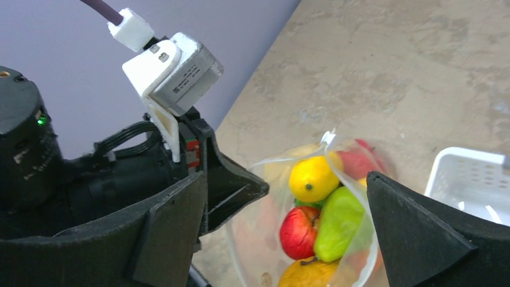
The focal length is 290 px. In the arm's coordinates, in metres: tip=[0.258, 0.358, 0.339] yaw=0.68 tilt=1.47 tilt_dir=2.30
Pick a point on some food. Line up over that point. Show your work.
Food: pixel (299, 228)
Going straight down, the gripper lands at: (412, 280)
Gap right in the picture ≈ -0.093 m
Gap up in the picture ≈ 0.046 m
Picture right, in the arm's axes = (cos(yaw), sin(yaw)) = (cos(0.68), sin(0.68)) = (0.778, 0.629)
Picture up, in the arm's axes = (-sin(yaw), cos(yaw)) = (-0.629, 0.778)
Move = gap right × picture right + gap up × picture up = -0.093 × (0.778, 0.629) + 0.046 × (-0.629, 0.778) = (-0.101, -0.023) m
Target = tip + move = (0.258, 0.358) + (-0.101, -0.023) = (0.157, 0.335) m
Distance to move = √((-0.101)² + (-0.023)²) = 0.104 m
Lined up to begin with (within 0.02 m)? 0.104 ≥ 0.02, so no
